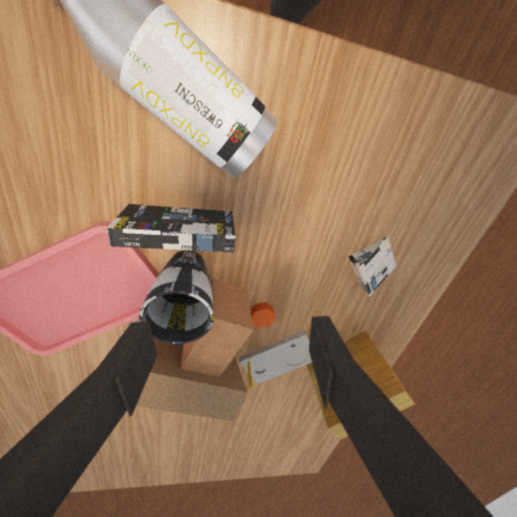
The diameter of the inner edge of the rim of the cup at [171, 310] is 6.3cm.
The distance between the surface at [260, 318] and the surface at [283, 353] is 9.9cm.
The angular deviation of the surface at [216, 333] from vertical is 90 degrees.
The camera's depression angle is 58 degrees.
